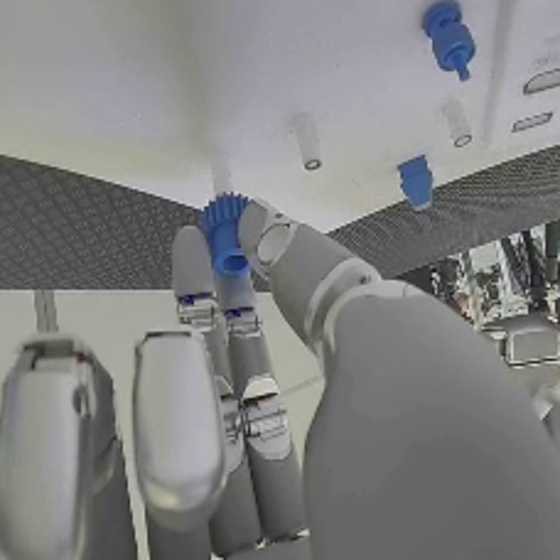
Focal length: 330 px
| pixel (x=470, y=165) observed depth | 21.7 cm |
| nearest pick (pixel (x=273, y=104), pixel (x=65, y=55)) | Pixel (x=65, y=55) |
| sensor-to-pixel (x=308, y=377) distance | 117.4 cm |
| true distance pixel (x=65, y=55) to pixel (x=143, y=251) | 16.1 cm |
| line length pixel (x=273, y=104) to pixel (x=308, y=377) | 110.2 cm |
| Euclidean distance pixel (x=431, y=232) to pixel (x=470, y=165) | 18.2 cm |
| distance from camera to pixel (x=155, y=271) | 27.5 cm |
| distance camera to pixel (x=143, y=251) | 23.3 cm |
